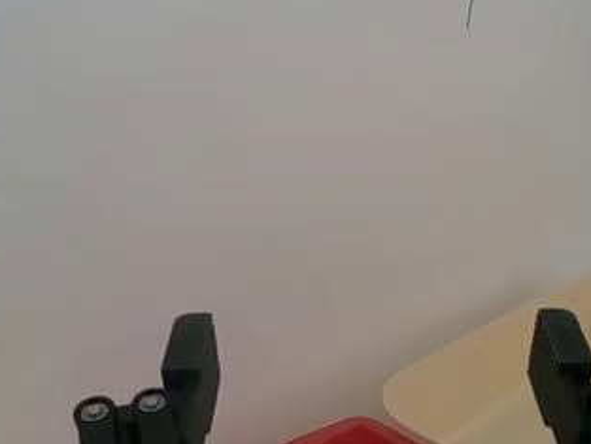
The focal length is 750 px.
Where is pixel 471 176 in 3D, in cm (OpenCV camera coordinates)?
(14.5, -3.7, 60.8)

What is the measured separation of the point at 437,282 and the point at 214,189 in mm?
248

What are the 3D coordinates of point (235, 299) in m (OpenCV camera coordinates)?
(-0.037, 0.049, 0.473)

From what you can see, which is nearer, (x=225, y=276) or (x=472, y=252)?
(x=225, y=276)

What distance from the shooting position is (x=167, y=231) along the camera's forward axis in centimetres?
42.7

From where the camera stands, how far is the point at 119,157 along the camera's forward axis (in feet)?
1.305

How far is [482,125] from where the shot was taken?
1.973ft

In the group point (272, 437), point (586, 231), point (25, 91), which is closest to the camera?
point (25, 91)

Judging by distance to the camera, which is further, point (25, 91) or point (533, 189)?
point (533, 189)

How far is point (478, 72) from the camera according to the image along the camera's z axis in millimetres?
580

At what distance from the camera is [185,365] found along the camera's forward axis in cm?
16.6

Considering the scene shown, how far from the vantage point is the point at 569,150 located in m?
0.691

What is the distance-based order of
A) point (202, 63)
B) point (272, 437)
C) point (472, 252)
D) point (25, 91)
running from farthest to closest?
point (472, 252) → point (272, 437) → point (202, 63) → point (25, 91)

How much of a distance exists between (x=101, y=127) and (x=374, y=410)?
0.329 metres

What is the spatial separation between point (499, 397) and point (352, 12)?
1.187ft

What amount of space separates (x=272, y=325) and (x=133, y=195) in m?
0.143

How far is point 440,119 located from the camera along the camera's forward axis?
1.864 feet

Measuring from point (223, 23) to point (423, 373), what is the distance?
0.308 metres

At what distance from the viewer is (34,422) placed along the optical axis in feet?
1.282

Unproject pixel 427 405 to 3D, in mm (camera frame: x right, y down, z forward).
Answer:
(104, 144, 570)

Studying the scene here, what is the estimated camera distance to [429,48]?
0.539 m

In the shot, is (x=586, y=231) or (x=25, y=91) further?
(x=586, y=231)

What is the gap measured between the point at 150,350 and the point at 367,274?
187mm
